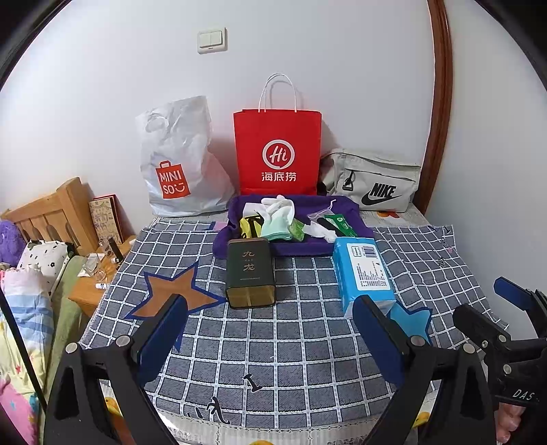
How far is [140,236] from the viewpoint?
0.49 m

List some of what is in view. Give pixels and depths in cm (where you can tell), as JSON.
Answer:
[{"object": "blue star", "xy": [410, 316], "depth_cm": 31.5}, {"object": "blue tissue pack", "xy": [362, 272], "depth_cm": 34.1}, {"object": "checked tablecloth", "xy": [291, 345], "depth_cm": 29.8}, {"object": "dark green tea tin", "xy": [250, 272], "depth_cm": 34.0}, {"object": "orange star", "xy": [171, 290]}, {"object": "mint-green cloth", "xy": [275, 228], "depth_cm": 43.9}]

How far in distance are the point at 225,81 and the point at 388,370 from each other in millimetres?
700

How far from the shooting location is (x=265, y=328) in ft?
1.06

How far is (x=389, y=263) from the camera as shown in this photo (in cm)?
42.6

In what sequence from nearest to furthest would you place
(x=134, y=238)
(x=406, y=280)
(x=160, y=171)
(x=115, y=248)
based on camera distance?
(x=406, y=280)
(x=160, y=171)
(x=115, y=248)
(x=134, y=238)

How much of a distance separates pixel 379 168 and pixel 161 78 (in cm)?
74.6

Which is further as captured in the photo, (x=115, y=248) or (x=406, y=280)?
(x=115, y=248)

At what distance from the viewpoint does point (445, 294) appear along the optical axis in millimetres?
343

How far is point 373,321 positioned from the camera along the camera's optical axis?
0.278 ft

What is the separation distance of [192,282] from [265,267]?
6.15 inches

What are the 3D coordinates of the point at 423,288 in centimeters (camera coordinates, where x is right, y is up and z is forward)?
(33.5, -11.0, 35.9)

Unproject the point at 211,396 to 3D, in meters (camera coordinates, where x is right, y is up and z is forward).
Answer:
(-0.083, -0.222, 0.225)

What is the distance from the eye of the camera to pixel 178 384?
23.3cm

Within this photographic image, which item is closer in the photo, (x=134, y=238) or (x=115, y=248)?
(x=115, y=248)

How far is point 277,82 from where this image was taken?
50.2cm

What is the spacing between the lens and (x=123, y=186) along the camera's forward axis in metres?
0.68

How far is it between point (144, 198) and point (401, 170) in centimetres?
93.5
